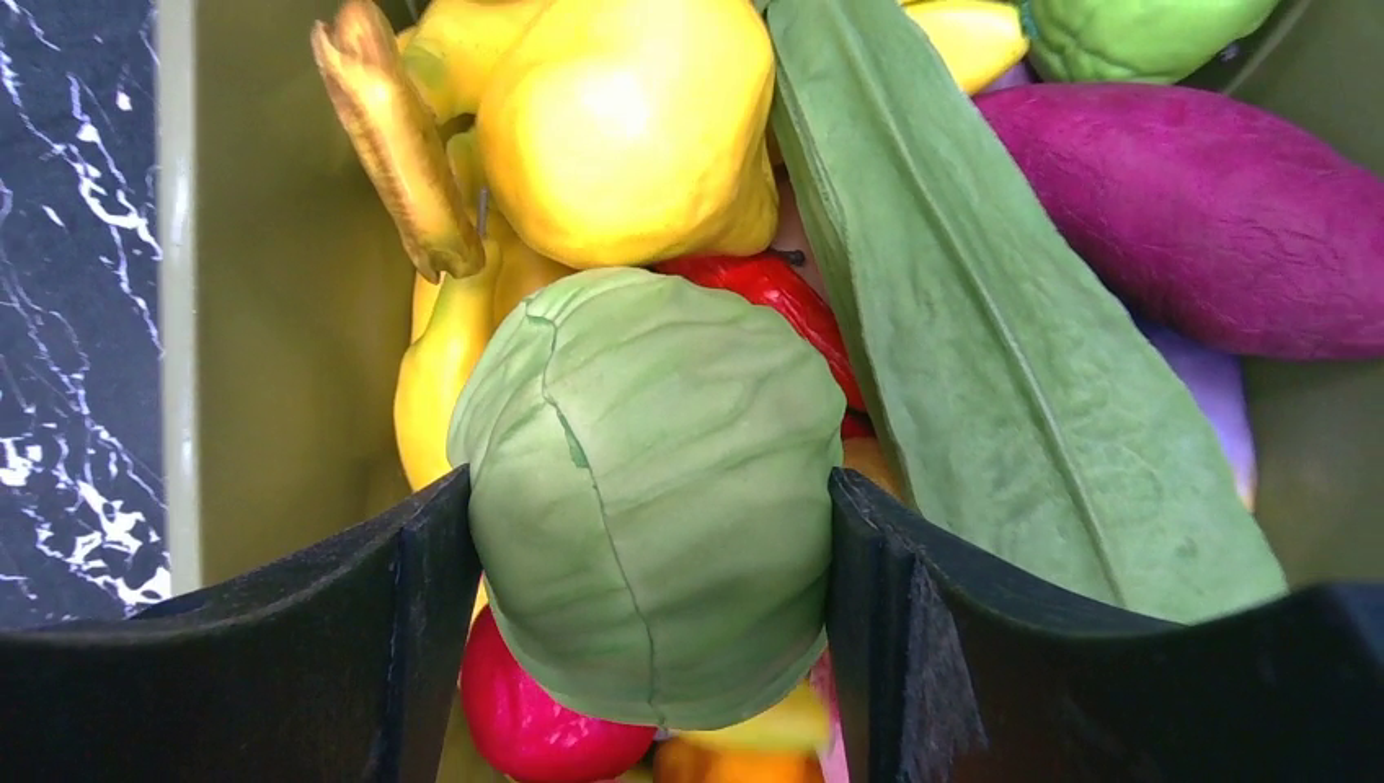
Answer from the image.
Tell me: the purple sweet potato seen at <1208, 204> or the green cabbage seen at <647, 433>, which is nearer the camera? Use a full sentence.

The nearer to the camera, of the purple sweet potato seen at <1208, 204> and the green cabbage seen at <647, 433>, is the green cabbage.

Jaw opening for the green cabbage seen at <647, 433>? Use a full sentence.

The green cabbage seen at <647, 433> is roughly 6.4 cm across.

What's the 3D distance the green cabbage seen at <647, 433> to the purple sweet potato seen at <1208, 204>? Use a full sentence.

The direct distance between the green cabbage seen at <647, 433> and the purple sweet potato seen at <1208, 204> works out to 13.5 cm.

